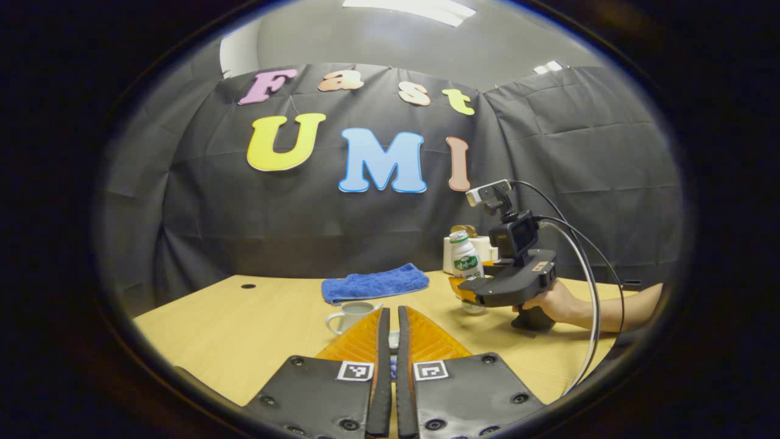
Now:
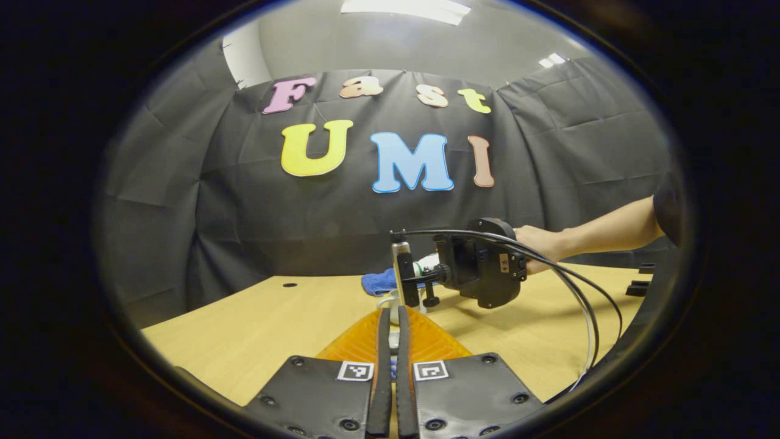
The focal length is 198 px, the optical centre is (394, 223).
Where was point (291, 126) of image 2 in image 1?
[263, 118]
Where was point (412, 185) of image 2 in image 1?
[381, 185]
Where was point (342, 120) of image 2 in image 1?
[315, 113]
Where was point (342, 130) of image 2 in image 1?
[314, 124]
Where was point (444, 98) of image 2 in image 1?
[426, 97]
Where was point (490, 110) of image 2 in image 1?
[473, 111]
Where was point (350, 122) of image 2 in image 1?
[323, 115]
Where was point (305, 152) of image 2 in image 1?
[272, 145]
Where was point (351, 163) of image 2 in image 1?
[319, 158]
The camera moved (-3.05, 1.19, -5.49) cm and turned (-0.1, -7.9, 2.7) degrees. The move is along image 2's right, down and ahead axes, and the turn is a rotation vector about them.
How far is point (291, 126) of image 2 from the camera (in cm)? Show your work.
Match in image 1: (263, 118)
Lens distortion: too large to triangulate
Depth ≈ 74.9 cm
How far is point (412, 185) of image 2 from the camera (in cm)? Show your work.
Match in image 1: (381, 185)
Lens distortion: small
With the camera's turn undone = (381, 185) rotated by (0.1, 7.9, -2.7) degrees = (407, 185)
Parallax in x = 407 - 412 = -5 px, too small to triangulate
Depth ≈ 82.4 cm
